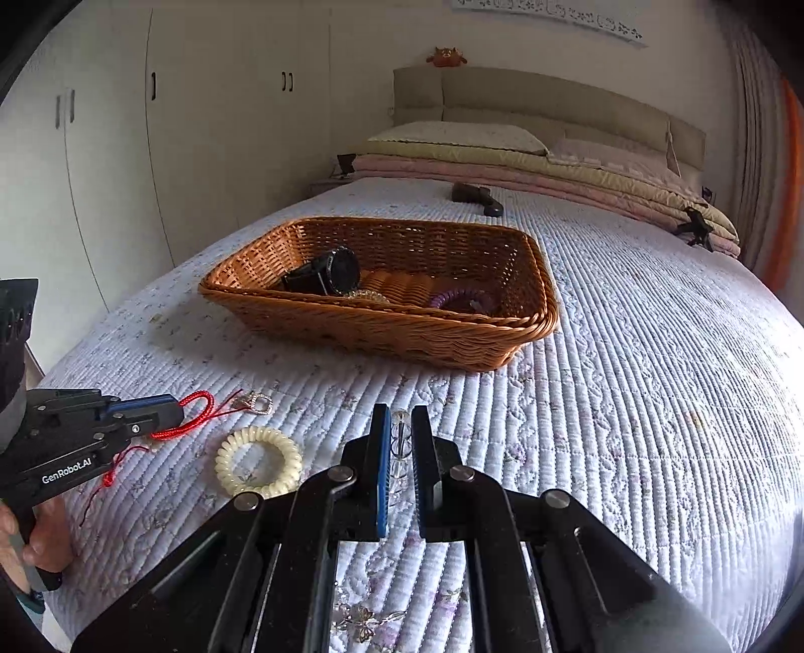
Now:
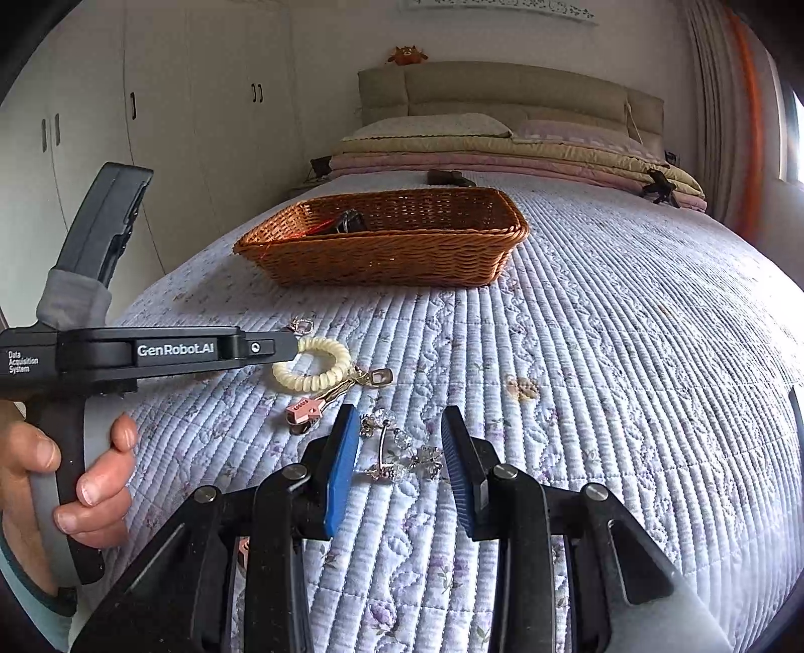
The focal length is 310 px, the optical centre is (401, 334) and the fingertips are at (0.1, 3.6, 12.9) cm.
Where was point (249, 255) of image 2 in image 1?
[214, 299]
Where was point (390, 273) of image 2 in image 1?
[375, 343]
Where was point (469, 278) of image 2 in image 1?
[470, 364]
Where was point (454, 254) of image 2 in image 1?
[452, 341]
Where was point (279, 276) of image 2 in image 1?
[249, 324]
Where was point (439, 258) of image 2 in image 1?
[434, 342]
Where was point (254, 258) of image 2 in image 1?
[219, 302]
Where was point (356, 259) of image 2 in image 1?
[333, 327]
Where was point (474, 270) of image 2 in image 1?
[477, 358]
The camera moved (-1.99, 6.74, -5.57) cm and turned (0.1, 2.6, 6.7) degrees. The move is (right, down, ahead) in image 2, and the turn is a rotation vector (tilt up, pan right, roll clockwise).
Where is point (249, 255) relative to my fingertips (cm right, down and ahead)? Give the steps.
In image 1: (214, 299)
Lens distortion: too large to triangulate
Depth by eye ≈ 26.6 cm
Right of the camera ≈ -14.6 cm
Down from the camera ≈ -7.6 cm
From the fingertips = (right, down, depth) - fingertips = (-14.6, -7.6, 26.6) - (0.1, 3.6, 12.9) = (-14.7, -11.2, 13.7) cm
If I closed now, would that point be between the fingertips? no
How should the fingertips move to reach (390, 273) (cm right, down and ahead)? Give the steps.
In image 1: (375, 343)
Lens distortion: small
With the camera's turn undone = (375, 343) rotated by (-0.1, -2.6, -6.7) degrees = (362, 347)
Parallax in y = 347 - 273 = 74 px
Pixels from centre = 347 - 334 = 13 px
Depth = (focal length × move down - pixels from centre × move ahead) / parallax = (310 × 6.74 - 13 × (-5.57)) / 74 = (2089.4 - (-72.41)) / 74 = 2161.81 / 74 = 29.2 cm
Right of the camera = (x - centre x) × depth / focal length = (390 - 401) × 29.2 / 310 = -1.0 cm
Down from the camera = (y - centre y) × depth / focal length = (273 - 334) × 29.2 / 310 = -5.7 cm
From the fingertips = (right, down, depth) - fingertips = (-1.0, -5.7, 29.2) - (0.1, 3.6, 12.9) = (-1.1, -9.3, 16.3) cm
If I closed now, would that point be between the fingertips? no
